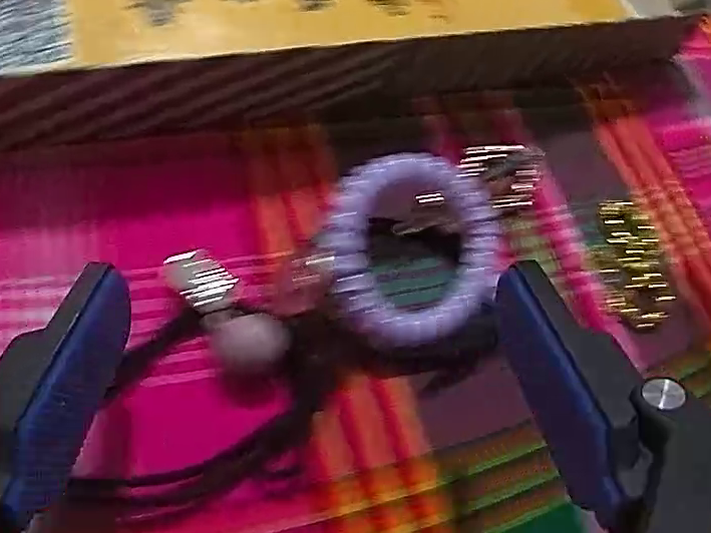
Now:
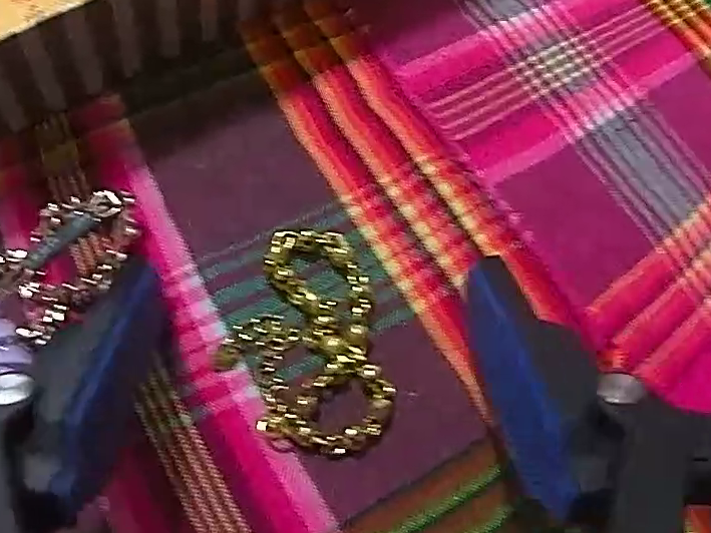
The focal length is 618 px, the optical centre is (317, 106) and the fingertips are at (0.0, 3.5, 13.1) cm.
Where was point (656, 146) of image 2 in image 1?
out of view
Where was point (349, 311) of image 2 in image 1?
[646, 251]
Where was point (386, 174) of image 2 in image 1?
[653, 185]
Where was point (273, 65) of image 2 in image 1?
[588, 104]
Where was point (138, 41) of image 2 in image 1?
[517, 63]
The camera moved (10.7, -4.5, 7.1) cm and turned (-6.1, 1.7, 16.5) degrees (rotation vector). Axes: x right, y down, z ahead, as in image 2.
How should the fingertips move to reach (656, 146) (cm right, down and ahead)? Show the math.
In image 1: out of view, so can't triangulate
Estimated depth ≈ 15.1 cm
Right of the camera ≈ 9.3 cm
Down from the camera ≈ 1.1 cm
From the fingertips = (right, down, depth) - fingertips = (9.3, 1.1, 15.1) - (0.0, 3.5, 13.1) = (9.3, -2.4, 2.0) cm
Would the fingertips close on that exact spot? no
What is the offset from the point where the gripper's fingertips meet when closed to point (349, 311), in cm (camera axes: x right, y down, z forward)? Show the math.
In image 1: (646, 251)
Lens distortion: too large to triangulate
Estimated depth ≈ 12.2 cm
Right of the camera ≈ 0.7 cm
Down from the camera ≈ 4.2 cm
From the fingertips = (right, down, depth) - fingertips = (0.7, 4.2, 12.2) - (0.0, 3.5, 13.1) = (0.7, 0.7, -0.9) cm
Would the fingertips close on that exact spot? yes
